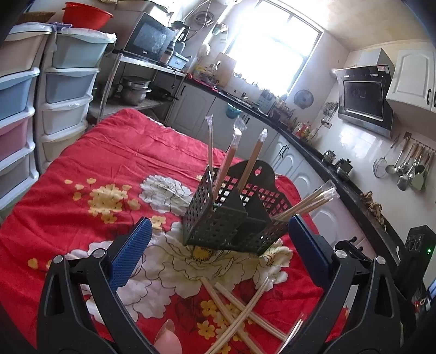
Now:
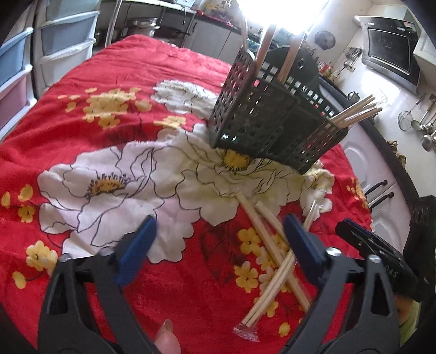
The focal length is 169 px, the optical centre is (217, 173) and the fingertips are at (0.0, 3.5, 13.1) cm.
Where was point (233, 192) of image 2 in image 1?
[198, 276]
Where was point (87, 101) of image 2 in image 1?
[90, 194]
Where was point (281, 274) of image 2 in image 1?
[232, 329]
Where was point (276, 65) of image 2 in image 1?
[236, 177]
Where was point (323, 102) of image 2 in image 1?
[279, 196]
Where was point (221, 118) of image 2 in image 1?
[191, 224]
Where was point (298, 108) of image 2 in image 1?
[248, 218]
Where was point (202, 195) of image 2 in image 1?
[176, 278]
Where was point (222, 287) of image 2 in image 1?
[188, 334]
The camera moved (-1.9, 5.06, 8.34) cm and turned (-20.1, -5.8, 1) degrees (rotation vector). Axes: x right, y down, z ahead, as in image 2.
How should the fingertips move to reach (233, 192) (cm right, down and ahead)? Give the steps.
Match in image 1: (198, 276)
Lens distortion: too large to triangulate
Depth by eye ~ 17.4 cm
Right of the camera = (x - centre x) * depth / focal length = (233 - 217) * 17.4 / 169 = 1.6 cm
Down from the camera = (y - centre y) * depth / focal length = (192 - 173) * 17.4 / 169 = 2.0 cm
From the fingertips = (right, down, depth) - fingertips = (1.6, 2.0, 17.4) - (0.0, 3.5, 13.1) = (1.6, -1.5, 4.3) cm
Would the fingertips close on that exact spot? no
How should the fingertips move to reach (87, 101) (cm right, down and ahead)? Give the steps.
Match in image 1: (90, 194)
Lens distortion: too large to triangulate
Depth by eye ~ 15.4 cm
Right of the camera ~ -16.8 cm
Down from the camera ~ -9.4 cm
From the fingertips = (right, down, depth) - fingertips = (-16.8, -9.4, 15.4) - (0.0, 3.5, 13.1) = (-16.8, -12.9, 2.3) cm
Would the fingertips close on that exact spot? no
